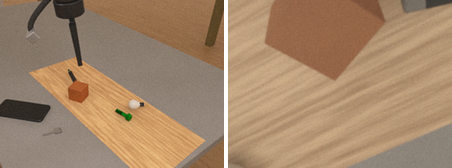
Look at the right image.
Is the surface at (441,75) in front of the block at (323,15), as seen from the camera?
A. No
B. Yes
A
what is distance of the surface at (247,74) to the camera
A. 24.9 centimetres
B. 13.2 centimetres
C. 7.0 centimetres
A
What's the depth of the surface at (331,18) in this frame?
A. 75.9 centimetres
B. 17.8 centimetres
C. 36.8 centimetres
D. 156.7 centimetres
B
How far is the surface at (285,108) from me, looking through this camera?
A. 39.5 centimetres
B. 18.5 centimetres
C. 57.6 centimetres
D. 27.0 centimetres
D
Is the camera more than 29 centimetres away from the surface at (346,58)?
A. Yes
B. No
B
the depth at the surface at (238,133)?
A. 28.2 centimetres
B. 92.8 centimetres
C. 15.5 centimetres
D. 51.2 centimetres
A
